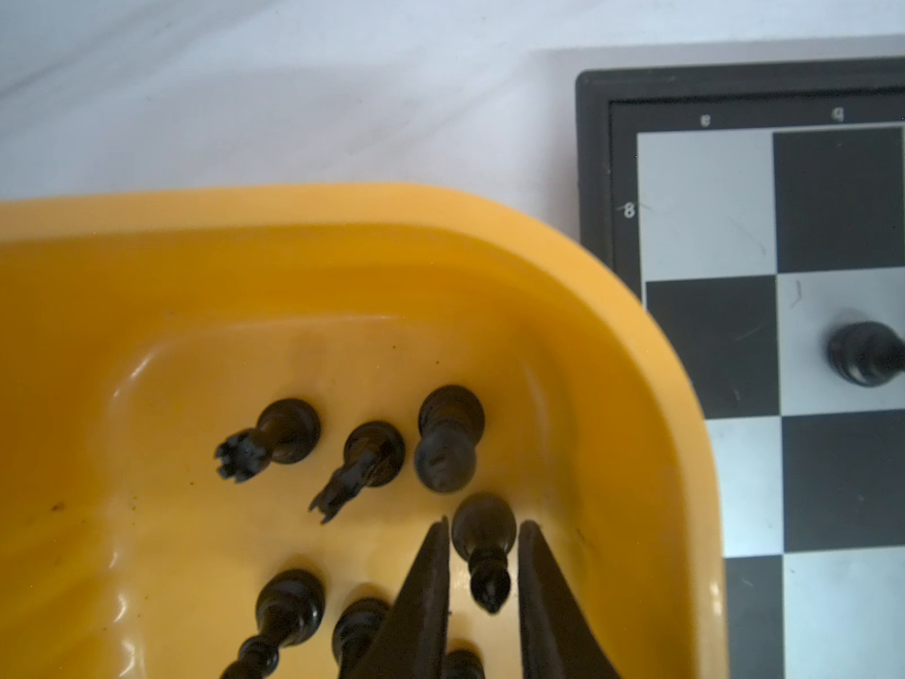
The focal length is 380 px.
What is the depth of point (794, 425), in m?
0.103
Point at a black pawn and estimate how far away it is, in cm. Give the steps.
Location: (485, 525)
Opposite edges: (477, 603), (488, 493)
Apparent size = √((488 − 477)² + (603 − 493)²) = 111 px
True size ≈ 3.0 cm
Depth = focal length × true size / apparent size = 380 × 3.0 / 111 = 10.3 cm
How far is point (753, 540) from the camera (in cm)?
10.4
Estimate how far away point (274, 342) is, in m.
0.116
